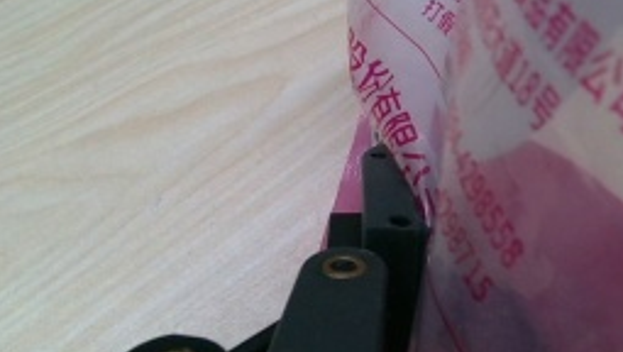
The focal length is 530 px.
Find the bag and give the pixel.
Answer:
(597, 199)

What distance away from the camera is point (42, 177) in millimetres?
165

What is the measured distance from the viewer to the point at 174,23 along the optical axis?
197 millimetres

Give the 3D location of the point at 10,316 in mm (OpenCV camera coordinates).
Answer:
(-75, 35, 142)

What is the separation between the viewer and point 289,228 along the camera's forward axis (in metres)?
0.145

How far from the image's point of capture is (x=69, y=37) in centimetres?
19.9

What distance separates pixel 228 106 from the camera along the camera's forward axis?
6.78 inches

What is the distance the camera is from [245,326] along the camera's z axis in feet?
0.431

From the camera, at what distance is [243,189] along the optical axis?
6.06 inches

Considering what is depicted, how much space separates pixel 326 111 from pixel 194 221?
5.1cm

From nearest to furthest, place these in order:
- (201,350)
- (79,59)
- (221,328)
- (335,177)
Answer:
(201,350)
(221,328)
(335,177)
(79,59)

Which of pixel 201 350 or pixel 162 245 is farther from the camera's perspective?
pixel 162 245

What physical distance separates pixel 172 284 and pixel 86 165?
0.050 m

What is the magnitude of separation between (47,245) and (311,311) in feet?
0.367

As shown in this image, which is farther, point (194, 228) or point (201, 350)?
point (194, 228)

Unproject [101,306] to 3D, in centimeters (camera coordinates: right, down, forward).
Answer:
(-5.2, 3.3, 14.0)

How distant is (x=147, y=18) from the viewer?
20.0 centimetres

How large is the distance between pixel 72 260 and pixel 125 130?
44 millimetres
